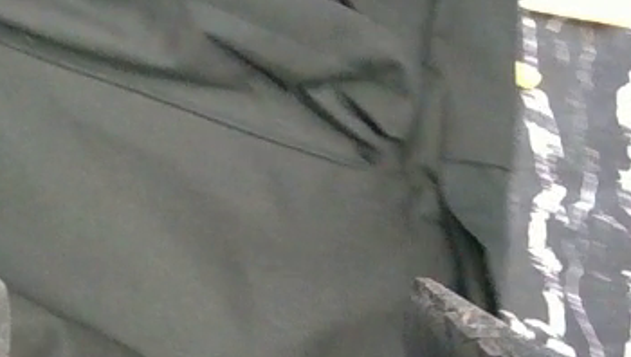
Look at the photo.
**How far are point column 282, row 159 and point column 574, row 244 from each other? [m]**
0.264 metres

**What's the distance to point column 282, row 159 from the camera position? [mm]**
335 millimetres

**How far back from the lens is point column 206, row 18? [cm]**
31.7 centimetres

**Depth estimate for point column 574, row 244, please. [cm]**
52.3 centimetres

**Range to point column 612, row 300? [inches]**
21.1 inches

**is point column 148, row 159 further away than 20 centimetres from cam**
yep

